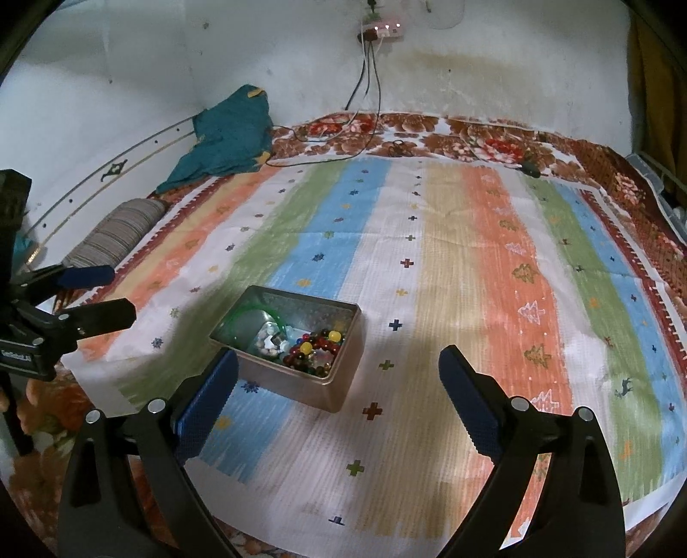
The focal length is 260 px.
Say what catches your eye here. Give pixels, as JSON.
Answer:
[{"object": "green bangle", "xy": [249, 311]}]

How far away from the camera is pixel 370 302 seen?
0.342 meters

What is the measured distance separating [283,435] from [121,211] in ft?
2.769

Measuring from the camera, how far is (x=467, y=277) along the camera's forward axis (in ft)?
1.133

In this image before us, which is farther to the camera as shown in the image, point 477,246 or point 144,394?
point 477,246

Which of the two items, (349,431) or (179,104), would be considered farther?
(179,104)

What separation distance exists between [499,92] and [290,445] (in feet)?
3.820

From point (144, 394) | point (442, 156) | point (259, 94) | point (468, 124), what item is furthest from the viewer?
point (259, 94)

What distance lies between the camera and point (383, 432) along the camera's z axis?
21.3 centimetres

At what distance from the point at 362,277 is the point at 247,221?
31.6 cm

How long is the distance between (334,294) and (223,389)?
27.5 centimetres

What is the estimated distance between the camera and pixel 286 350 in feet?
0.968

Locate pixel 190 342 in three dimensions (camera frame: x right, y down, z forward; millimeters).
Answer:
(-213, 87, 317)

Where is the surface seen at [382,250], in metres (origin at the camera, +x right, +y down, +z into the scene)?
(0.062, -0.046, 0.411)

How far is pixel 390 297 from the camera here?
1.123ft

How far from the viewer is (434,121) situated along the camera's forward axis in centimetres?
79.9

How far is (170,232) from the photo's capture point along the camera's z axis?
583 mm

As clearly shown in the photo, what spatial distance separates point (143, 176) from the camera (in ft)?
2.668
